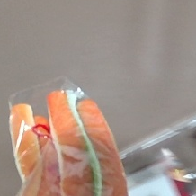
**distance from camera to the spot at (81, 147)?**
12.6 centimeters

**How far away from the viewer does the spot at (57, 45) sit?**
54.3 centimeters

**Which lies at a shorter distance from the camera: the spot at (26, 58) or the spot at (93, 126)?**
the spot at (93, 126)

